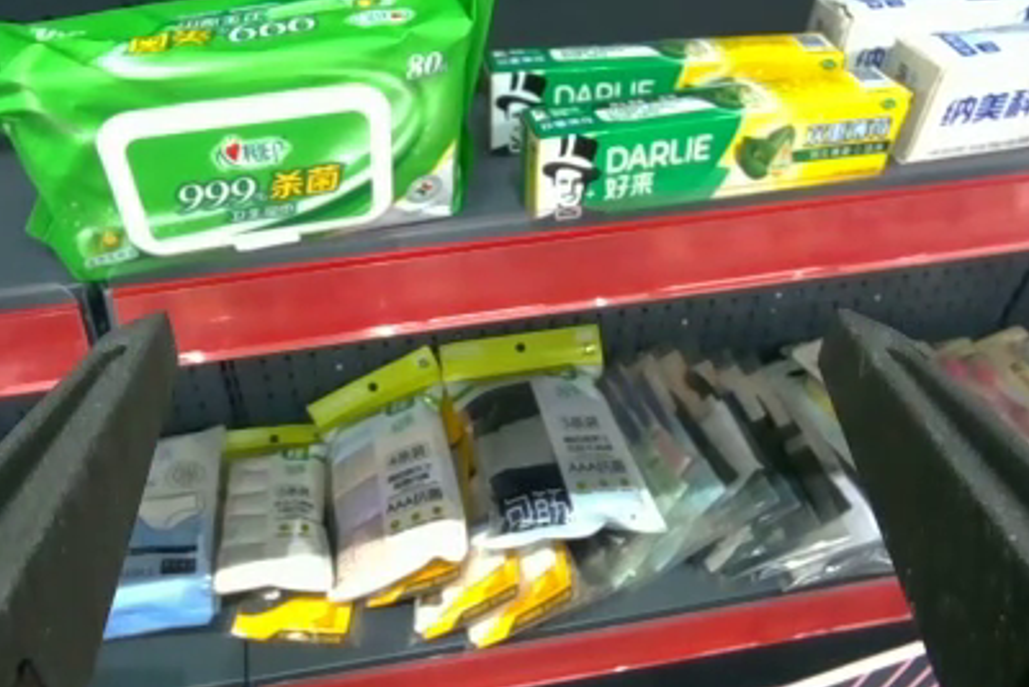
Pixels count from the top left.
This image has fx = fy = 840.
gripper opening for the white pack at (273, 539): 9.8 cm
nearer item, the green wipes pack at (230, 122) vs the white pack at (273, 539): the green wipes pack
